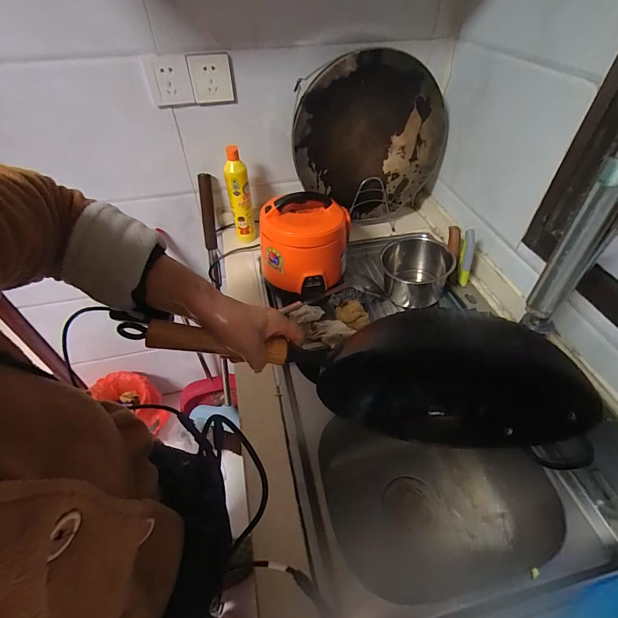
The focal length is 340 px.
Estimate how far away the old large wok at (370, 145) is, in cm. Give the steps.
Opposite edges: (369, 48), (369, 221)
Real size ≈ 43.1 cm
Apparent size = 221 − 48 = 173 px
Depth = focal length × real size ÷ apparent size = 340 × 43.1 ÷ 173 = 84.7 cm
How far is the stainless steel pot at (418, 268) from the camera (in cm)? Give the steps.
Opposite edges: (381, 264), (456, 264)
Real size ≈ 16.8 cm
Apparent size = 456 − 381 = 75 px
Depth = focal length × real size ÷ apparent size = 340 × 16.8 ÷ 75 = 76.2 cm
